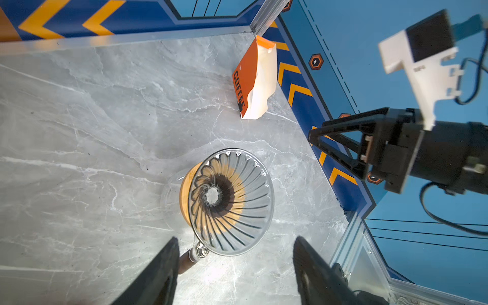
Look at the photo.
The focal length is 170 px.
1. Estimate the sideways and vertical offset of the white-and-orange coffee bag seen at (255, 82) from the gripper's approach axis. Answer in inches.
1.7 to the right, 1.6 up
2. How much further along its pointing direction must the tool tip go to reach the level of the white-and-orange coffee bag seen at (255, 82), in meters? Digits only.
0.347
